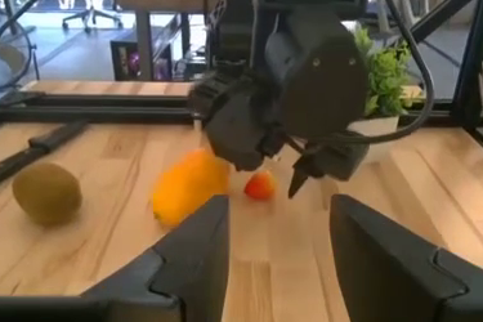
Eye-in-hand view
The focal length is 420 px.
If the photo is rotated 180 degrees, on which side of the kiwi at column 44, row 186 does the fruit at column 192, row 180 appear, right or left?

left

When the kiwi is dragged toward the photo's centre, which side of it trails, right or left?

left

